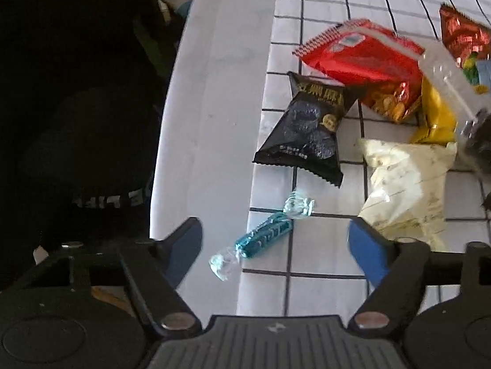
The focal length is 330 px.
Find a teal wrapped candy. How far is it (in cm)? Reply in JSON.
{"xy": [263, 235], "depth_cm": 18.6}
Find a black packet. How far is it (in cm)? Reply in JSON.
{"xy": [307, 131], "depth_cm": 20.3}
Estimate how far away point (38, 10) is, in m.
0.42
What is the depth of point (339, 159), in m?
0.22
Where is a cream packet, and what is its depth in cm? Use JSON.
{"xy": [404, 187], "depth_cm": 17.2}
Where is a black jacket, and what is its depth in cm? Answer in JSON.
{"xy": [27, 98], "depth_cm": 40.8}
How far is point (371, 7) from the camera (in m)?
0.32
